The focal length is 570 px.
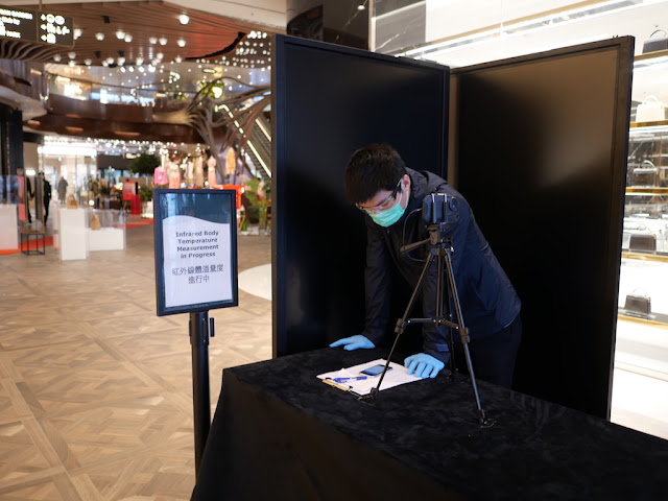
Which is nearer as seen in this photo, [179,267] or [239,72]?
[179,267]

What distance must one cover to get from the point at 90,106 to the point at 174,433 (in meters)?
21.7

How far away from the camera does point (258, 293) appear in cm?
682

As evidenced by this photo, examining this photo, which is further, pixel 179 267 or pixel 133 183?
pixel 133 183

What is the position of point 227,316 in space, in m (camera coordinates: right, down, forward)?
(-1.05, 0.65, 5.57)

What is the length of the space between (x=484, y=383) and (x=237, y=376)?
0.75m

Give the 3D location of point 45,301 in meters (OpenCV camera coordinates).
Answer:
(-3.15, 0.55, 6.21)

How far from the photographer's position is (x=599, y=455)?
124cm

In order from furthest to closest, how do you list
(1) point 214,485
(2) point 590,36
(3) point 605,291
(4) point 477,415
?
1. (2) point 590,36
2. (3) point 605,291
3. (1) point 214,485
4. (4) point 477,415

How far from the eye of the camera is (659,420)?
2.92m

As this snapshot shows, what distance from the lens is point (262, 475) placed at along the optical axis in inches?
61.4

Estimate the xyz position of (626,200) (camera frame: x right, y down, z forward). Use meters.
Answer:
(1.63, -0.28, 3.16)

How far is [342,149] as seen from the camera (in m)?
2.30

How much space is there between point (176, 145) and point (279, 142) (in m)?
26.7

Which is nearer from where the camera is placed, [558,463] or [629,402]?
[558,463]

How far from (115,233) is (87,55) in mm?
3552

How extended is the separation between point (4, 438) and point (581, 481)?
276 centimetres

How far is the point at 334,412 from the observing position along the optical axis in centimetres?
145

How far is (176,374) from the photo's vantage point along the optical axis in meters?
3.83

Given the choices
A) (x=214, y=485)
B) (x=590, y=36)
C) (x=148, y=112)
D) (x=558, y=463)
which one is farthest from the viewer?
(x=148, y=112)

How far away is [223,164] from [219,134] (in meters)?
2.30

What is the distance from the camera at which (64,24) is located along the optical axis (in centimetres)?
691

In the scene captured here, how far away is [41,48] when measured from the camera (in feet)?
34.0
